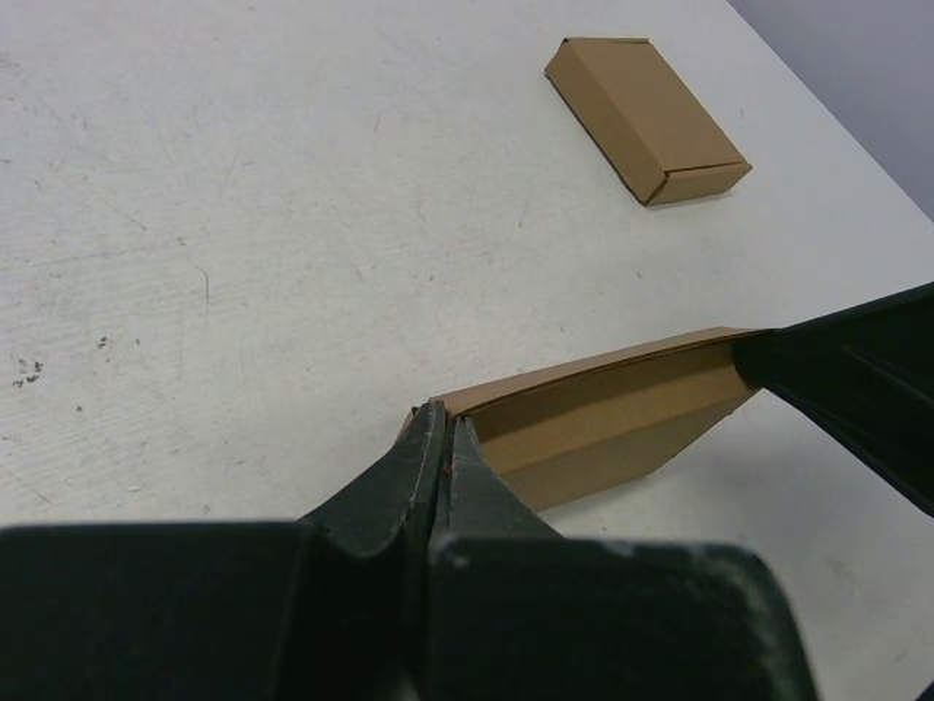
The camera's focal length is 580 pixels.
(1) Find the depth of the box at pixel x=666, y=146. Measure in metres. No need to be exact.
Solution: 0.35 metres
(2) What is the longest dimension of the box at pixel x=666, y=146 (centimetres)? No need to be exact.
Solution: 14 centimetres
